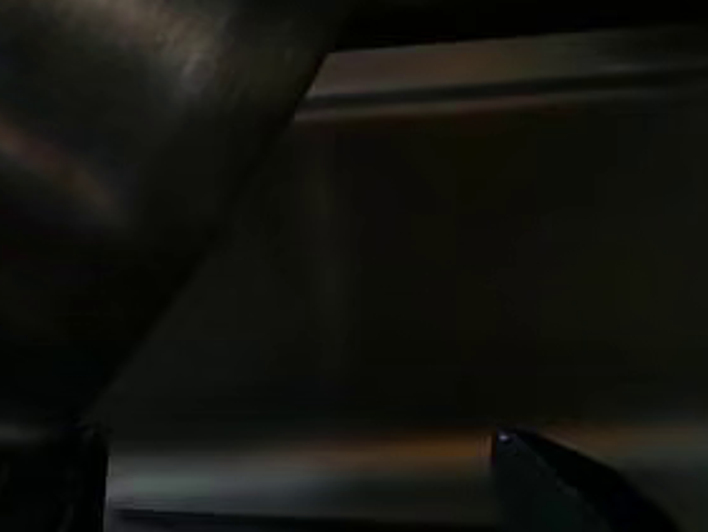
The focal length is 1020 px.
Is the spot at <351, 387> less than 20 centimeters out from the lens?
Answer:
no
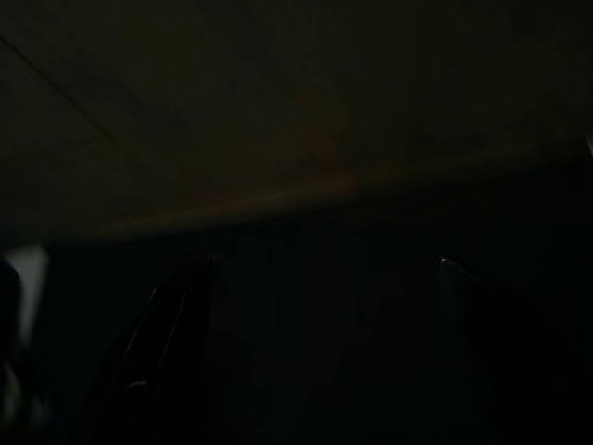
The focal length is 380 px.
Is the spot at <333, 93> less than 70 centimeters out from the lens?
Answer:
yes
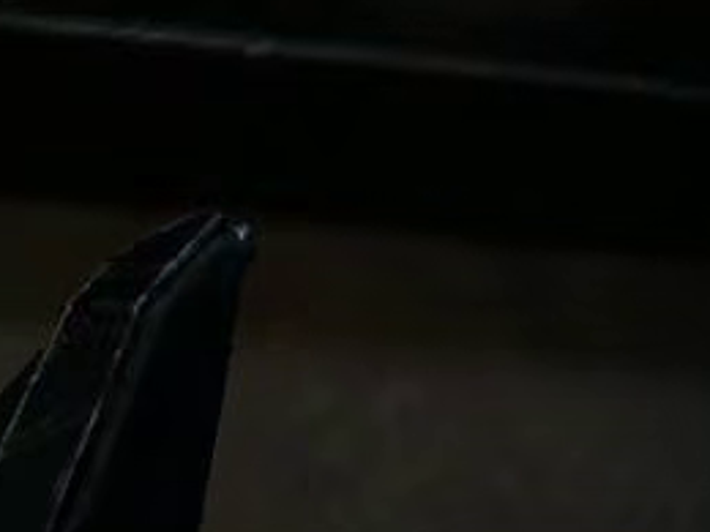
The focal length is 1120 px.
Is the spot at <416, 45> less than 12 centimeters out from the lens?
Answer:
no
